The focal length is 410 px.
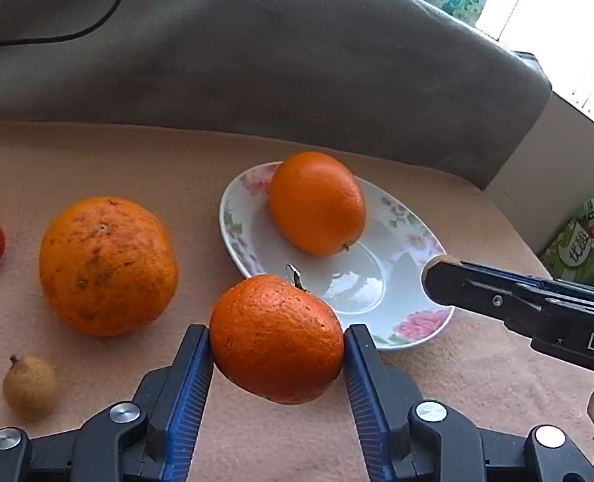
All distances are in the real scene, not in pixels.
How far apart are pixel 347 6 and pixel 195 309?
0.263m

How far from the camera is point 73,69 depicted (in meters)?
0.248

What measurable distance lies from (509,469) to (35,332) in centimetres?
21.0

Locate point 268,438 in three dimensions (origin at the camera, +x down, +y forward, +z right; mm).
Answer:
(98, 186, -13)

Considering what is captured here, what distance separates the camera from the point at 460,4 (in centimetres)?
51.2

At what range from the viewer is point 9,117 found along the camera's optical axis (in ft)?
0.831

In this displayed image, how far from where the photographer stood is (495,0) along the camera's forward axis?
45.06 inches

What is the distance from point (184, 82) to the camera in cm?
29.1

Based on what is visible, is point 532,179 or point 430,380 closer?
point 430,380

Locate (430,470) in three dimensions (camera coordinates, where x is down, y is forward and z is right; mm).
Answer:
(42, 64, 25)

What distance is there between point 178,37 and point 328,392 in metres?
0.259

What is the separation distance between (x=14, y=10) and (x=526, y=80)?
0.529 m

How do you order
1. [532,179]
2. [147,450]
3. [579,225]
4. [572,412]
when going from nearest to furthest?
1. [147,450]
2. [572,412]
3. [532,179]
4. [579,225]

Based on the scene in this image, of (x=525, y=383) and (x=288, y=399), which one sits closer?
(x=288, y=399)

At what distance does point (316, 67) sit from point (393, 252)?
171mm

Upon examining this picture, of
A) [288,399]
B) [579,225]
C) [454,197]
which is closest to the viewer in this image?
[288,399]

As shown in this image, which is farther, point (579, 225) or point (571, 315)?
point (579, 225)

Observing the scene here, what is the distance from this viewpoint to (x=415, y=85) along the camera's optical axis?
379 millimetres

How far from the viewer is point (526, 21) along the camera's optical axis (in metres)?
1.214

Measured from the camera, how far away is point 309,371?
99 millimetres

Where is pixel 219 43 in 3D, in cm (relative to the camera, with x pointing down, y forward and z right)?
(-14.9, 27.8, -5.8)

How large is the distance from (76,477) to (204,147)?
0.310 metres

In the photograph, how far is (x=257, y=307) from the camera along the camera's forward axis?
0.342ft
